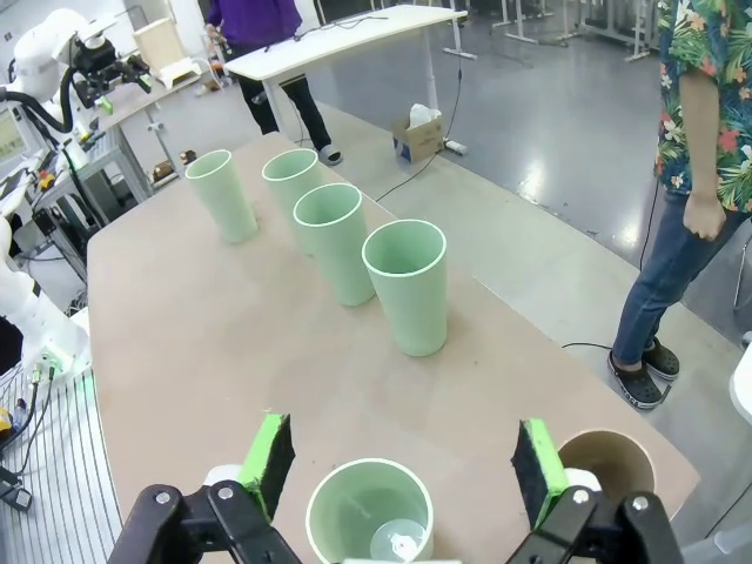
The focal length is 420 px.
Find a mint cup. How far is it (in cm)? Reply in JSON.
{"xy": [405, 252], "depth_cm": 48.3}
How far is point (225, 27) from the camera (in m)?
2.035
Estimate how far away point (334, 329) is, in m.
0.580
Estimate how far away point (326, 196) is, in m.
0.540
